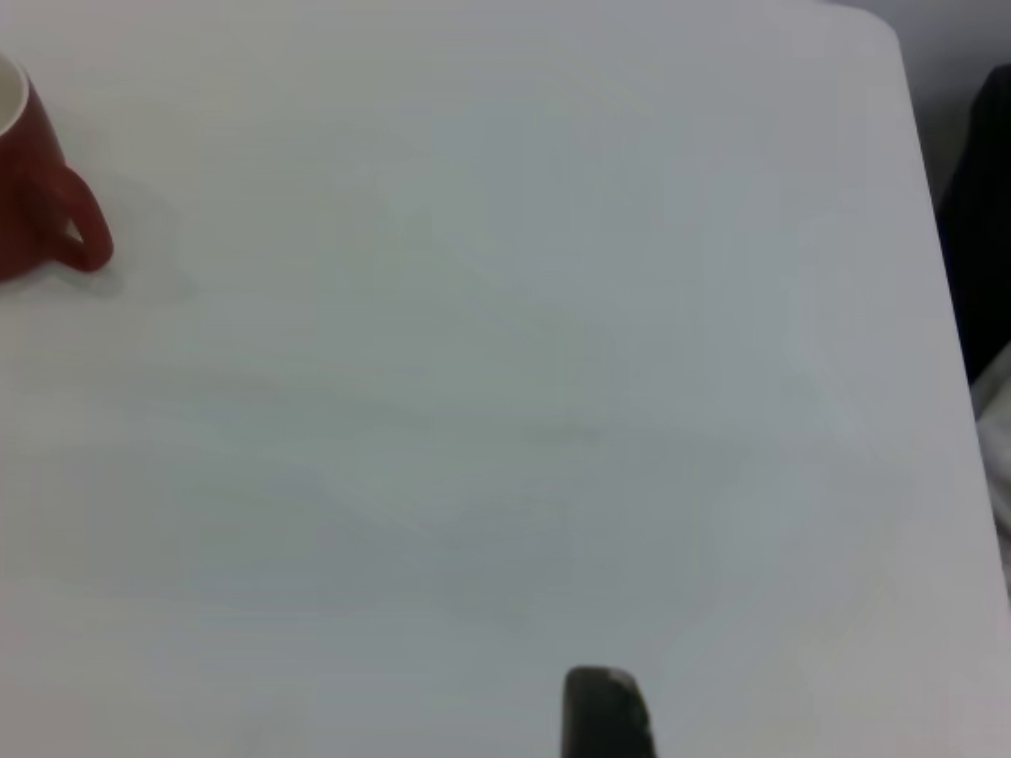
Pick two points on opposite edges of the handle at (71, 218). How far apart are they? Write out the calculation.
Real size ≈ 5.4 cm
Edge pixels: (54, 163), (88, 272)
Size in pixels = √((88 − 54)² + (272 − 163)²) = 114 px
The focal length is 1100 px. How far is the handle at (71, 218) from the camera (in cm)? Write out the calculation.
Depth = focal length × real size / size in pixels = 1100 × 5.4 / 114 = 52.1 cm
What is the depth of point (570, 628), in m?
0.49
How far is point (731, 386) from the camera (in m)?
0.56
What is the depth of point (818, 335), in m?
0.58
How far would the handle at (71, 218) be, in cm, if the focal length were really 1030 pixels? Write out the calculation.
Depth = focal length × real size / size in pixels = 1030 × 5.4 / 114 = 48.8 cm
